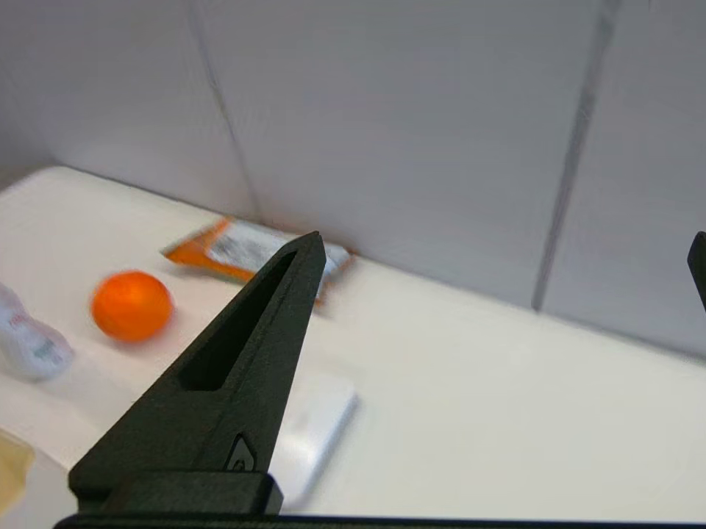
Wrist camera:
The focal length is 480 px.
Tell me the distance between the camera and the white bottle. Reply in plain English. I'd say 0.504 m.
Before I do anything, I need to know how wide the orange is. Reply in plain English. About 0.084 m, judging by the image.
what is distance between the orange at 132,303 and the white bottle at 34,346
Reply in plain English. Somewhere around 0.114 m.
